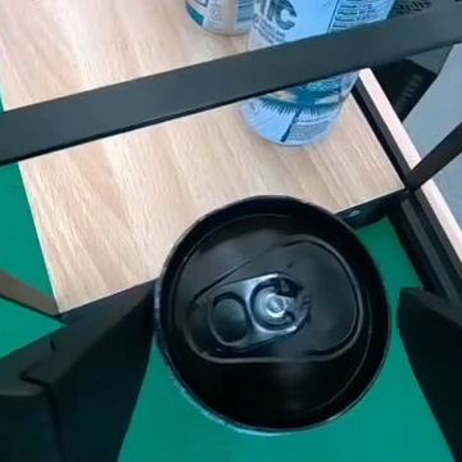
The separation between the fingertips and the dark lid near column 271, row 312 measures 1.0 centimetres.
